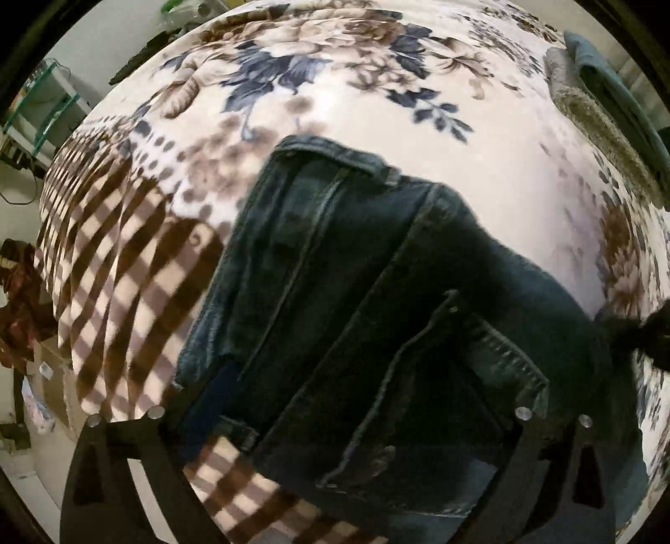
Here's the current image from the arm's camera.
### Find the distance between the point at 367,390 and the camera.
Around 10.0 cm.

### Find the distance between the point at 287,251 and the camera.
Around 10.8 cm.

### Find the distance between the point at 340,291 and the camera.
Around 10.5 cm.

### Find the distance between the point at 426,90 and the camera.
Around 16.5 cm.

